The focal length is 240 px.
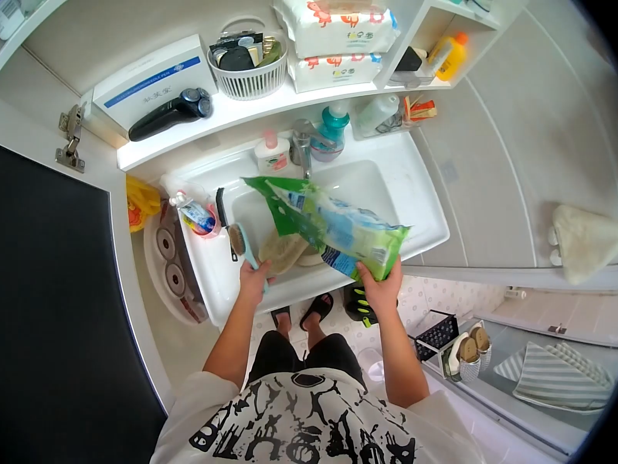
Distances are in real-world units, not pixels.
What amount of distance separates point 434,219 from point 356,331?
102.6 cm

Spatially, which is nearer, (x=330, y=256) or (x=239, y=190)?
(x=330, y=256)

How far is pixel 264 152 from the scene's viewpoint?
596 mm

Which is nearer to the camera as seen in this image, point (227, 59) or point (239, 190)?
point (227, 59)

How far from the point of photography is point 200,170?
24.51 inches

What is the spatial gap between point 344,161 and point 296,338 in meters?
1.13

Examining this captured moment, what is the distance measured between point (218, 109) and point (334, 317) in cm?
140.7

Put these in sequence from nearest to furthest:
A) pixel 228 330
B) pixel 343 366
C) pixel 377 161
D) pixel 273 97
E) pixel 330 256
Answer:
pixel 273 97 → pixel 228 330 → pixel 330 256 → pixel 343 366 → pixel 377 161

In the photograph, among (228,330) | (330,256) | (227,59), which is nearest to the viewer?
(227,59)

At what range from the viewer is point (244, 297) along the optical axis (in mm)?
554

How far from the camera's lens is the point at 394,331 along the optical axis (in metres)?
0.43

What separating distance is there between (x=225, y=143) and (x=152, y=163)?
0.23m

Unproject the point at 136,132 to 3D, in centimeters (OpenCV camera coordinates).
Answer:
(-28.9, -17.1, 30.1)

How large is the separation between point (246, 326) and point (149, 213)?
485mm

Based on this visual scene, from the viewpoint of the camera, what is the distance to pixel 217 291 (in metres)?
0.64

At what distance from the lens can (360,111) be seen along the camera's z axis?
0.61 metres

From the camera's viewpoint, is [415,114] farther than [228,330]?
Yes

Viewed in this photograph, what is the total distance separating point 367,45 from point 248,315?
592 mm

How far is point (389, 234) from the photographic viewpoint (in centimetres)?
33.7

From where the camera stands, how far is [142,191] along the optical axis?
1.974 ft

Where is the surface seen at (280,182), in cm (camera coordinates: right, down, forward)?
(-5.1, -9.0, 42.8)

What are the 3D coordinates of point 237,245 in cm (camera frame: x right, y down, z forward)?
(-18.7, 3.6, 60.5)

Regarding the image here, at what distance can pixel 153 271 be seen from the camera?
1.925ft
